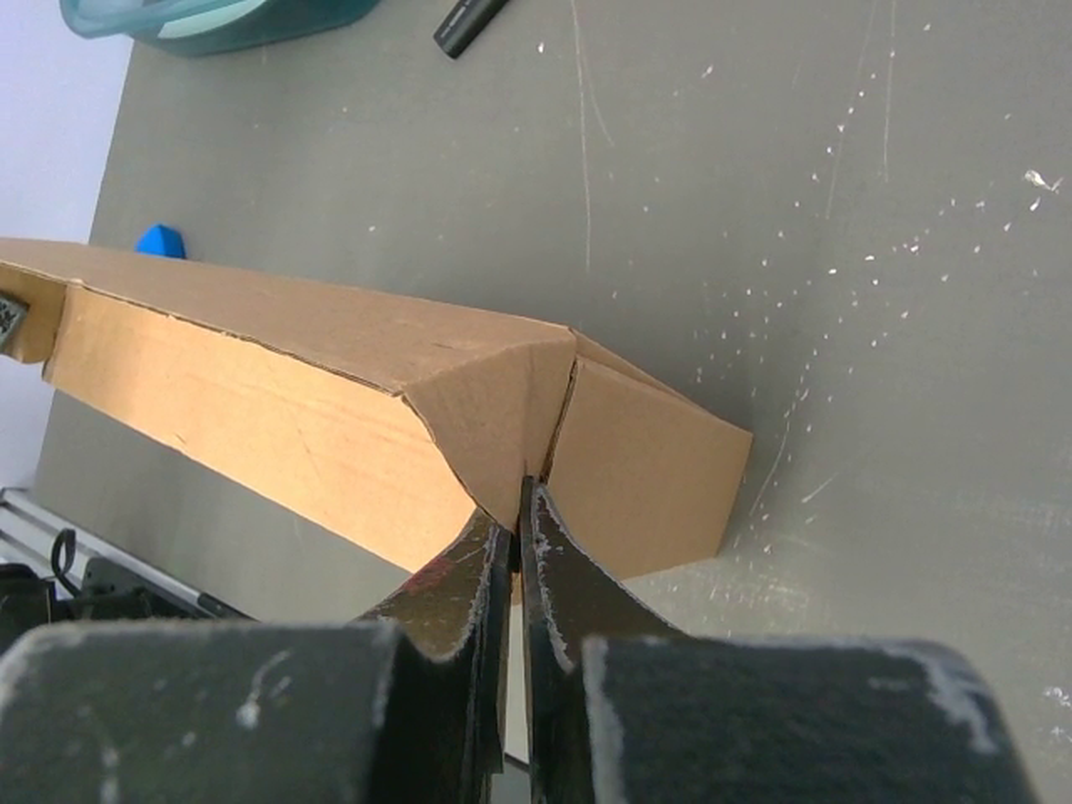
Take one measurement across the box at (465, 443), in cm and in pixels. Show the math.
Actual span ≈ 31.1 cm
Opposite edges: (45, 367), (734, 492)
Span in pixels = √((734 - 45)² + (492 - 367)²) = 700 px
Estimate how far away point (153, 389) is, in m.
0.24
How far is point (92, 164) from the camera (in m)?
0.68
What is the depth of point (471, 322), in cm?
17.2
